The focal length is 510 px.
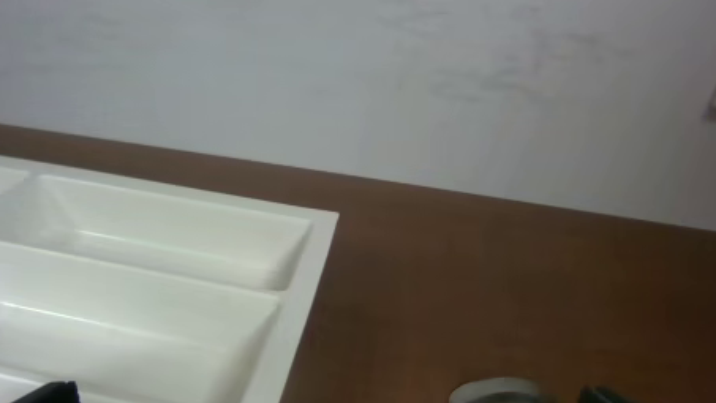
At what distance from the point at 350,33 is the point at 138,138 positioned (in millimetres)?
295

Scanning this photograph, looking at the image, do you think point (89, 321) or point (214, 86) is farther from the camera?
point (214, 86)

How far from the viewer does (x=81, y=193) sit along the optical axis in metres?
0.422

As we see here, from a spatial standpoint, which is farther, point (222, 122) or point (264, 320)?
point (222, 122)

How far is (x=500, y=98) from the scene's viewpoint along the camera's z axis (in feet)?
1.950

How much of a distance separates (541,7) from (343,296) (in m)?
0.375

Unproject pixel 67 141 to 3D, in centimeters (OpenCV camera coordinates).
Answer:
(-35.8, -7.4, 60.8)

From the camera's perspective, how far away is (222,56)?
0.591 meters

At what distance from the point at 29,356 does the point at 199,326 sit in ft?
0.350

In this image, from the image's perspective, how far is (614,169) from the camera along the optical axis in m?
0.619

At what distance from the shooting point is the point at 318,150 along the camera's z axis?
0.629 metres

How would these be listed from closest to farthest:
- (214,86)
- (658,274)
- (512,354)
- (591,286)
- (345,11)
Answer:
(512,354), (591,286), (658,274), (345,11), (214,86)

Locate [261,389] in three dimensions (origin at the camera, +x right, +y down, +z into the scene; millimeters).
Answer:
(-49, 96, 255)

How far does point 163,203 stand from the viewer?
41.7 centimetres

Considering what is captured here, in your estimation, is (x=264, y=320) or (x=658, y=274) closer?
(x=264, y=320)

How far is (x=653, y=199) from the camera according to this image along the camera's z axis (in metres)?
0.630

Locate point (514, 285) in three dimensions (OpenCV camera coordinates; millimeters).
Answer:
(137, 74, 459)

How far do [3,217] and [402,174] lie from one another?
418mm

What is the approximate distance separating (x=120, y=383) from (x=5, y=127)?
1.607 ft

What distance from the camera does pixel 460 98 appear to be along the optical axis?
1.957ft

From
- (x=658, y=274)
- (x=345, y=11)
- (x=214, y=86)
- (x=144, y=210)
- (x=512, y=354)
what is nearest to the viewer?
(x=512, y=354)

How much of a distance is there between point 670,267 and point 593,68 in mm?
223

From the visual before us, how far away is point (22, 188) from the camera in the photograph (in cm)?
40.8
